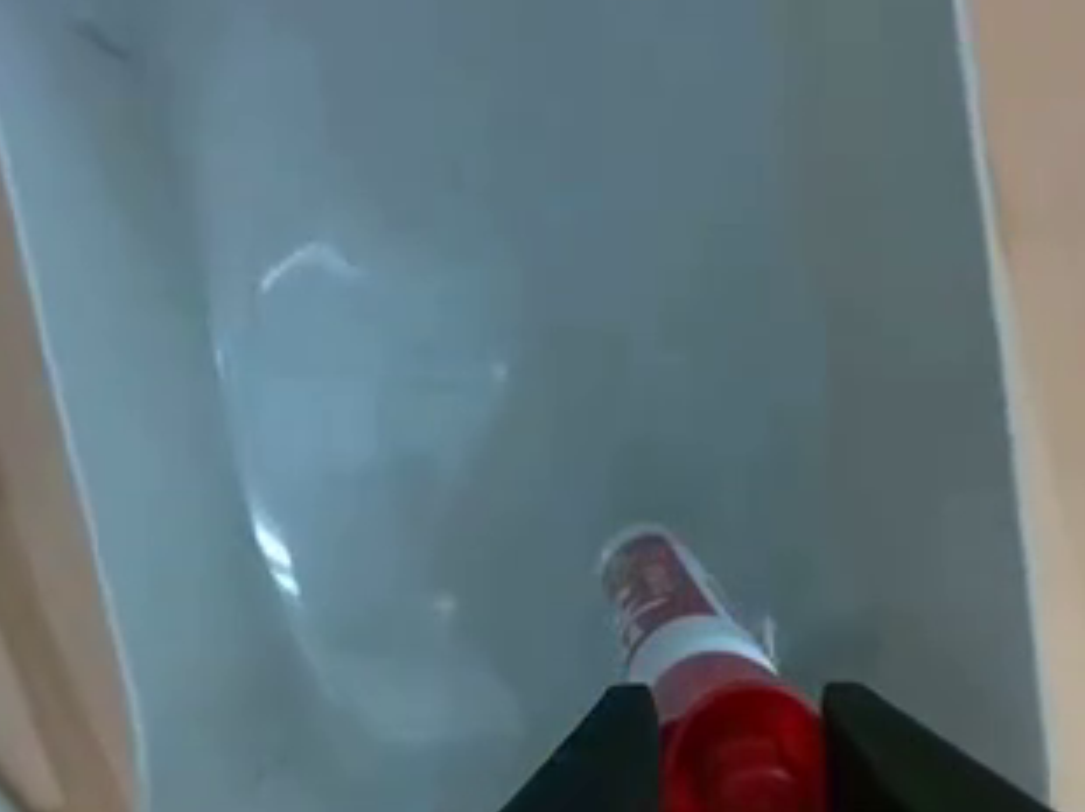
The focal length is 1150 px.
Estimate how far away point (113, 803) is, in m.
0.236
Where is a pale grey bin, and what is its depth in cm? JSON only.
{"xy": [593, 348], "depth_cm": 23.0}
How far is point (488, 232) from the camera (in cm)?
22.6
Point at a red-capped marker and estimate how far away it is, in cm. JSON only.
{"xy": [708, 719], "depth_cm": 10.2}
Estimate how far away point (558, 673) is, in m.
0.239
